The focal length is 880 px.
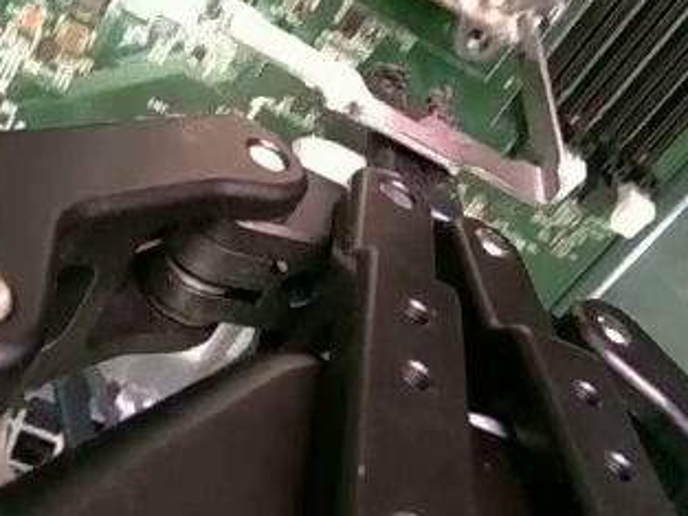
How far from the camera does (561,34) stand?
0.19 metres

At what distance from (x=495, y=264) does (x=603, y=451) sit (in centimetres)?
4.0

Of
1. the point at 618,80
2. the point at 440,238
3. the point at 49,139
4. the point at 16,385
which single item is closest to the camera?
the point at 16,385

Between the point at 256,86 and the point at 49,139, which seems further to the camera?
the point at 256,86

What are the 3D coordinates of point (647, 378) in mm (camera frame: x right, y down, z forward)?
(39, 15, 113)

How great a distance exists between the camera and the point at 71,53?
0.623ft

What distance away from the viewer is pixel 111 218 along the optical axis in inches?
3.60

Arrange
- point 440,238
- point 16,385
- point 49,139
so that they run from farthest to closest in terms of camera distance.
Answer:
point 440,238, point 49,139, point 16,385

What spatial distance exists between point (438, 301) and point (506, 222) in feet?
0.41

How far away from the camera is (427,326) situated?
9.4cm

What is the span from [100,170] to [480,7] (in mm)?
113

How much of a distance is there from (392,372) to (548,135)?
12.3 centimetres

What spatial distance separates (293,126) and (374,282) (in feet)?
0.37

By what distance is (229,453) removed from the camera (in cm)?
7.4

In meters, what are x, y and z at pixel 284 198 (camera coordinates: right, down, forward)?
(-0.008, -0.008, 0.111)

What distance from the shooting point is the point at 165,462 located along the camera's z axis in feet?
0.23

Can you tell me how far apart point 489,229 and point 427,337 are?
0.05 m

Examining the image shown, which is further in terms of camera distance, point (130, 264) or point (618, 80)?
point (618, 80)

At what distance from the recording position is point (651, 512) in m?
0.08

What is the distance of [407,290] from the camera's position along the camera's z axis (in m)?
0.10

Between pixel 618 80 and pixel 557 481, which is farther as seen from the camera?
pixel 618 80

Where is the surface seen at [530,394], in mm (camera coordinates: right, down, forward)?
(20, 15, 96)

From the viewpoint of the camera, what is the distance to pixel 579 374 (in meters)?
0.10
